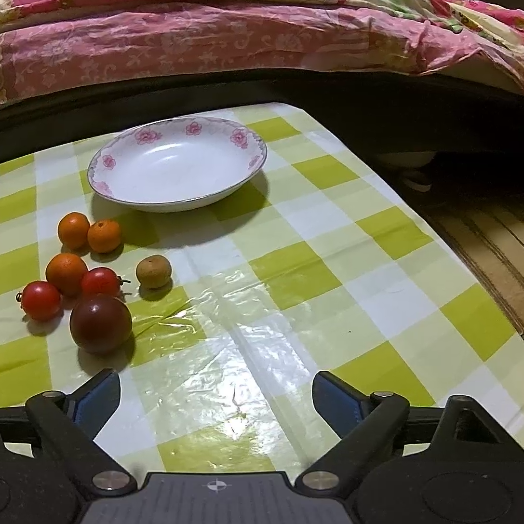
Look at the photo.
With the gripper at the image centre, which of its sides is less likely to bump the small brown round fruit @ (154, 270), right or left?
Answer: right
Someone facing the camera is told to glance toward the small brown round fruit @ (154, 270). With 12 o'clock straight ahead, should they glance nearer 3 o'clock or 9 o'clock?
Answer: 3 o'clock
